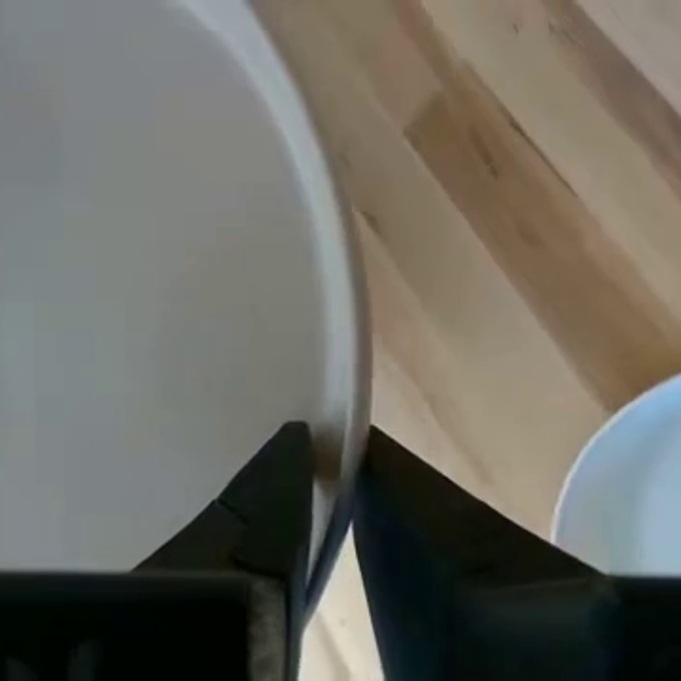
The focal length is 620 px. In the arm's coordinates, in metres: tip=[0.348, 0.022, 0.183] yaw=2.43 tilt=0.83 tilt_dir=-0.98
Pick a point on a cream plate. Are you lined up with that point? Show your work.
Cream plate: at (31, 301)
Spot straight below the gripper: (658, 340)
Gap right in the image: about -0.080 m
Gap up in the image: about 0.024 m
Image right, in the arm's axes = (cos(yaw), sin(yaw)) = (cos(2.43), sin(2.43)) = (-0.757, 0.653)
Image up, in the arm's axes = (-sin(yaw), cos(yaw)) = (-0.653, -0.757)
Move = gap right * image right + gap up * image up = -0.080 * (-0.757, 0.653) + 0.024 * (-0.653, -0.757) = (0.045, -0.070) m
Goal = tip + move = (0.348, 0.022) + (0.045, -0.070) = (0.393, -0.048) m
Distance to move = sqrt(0.045^2 + (-0.070)^2) = 0.083 m
Lined up (within 0.02 m)? 0.083 >= 0.02, so no
